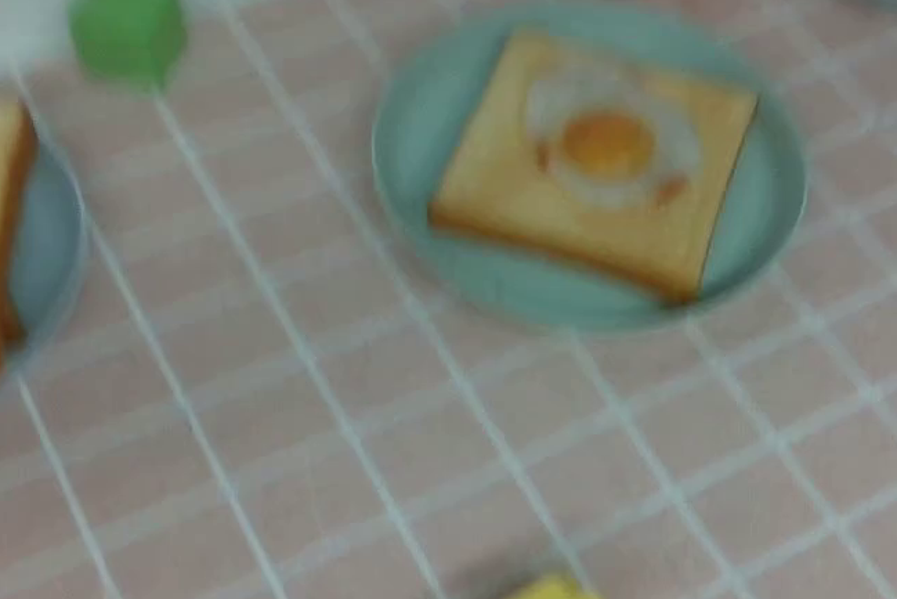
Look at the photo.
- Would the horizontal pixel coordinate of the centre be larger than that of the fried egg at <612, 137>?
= no
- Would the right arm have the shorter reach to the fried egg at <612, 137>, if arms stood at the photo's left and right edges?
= yes
